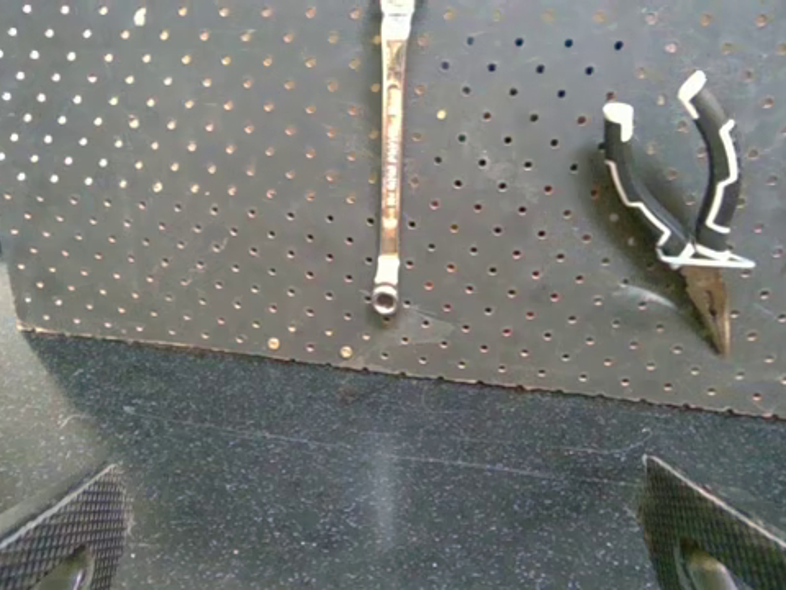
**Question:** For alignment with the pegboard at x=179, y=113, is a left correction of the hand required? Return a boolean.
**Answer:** true

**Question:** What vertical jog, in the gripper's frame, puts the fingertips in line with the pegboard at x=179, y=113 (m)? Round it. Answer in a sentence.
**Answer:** The TCP, moving up or down in the tool frame to center on the pegboard at x=179, y=113, needs to go 0.03 metres up.

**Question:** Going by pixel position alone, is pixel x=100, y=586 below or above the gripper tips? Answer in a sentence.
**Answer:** Pixel x=100, y=586 appears below the gripper tips in the shot.

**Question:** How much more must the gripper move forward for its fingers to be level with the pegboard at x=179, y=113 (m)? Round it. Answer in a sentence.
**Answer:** Moving straight along its axis, the tool tip reaches the level of the pegboard at x=179, y=113 after 0.27 metres.

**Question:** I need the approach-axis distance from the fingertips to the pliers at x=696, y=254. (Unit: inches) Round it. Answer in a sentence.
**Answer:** The axial distance from the jaws to the pliers at x=696, y=254 is 8 inches.

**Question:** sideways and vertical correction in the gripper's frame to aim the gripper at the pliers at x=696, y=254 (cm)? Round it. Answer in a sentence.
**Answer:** To center the pliers at x=696, y=254 on the tool axis, the gripper moves 17 centimetres to the right and 4 centimetres down.

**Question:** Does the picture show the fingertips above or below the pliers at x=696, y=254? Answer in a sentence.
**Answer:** The fingertips appear below the pliers at x=696, y=254 in the picture.

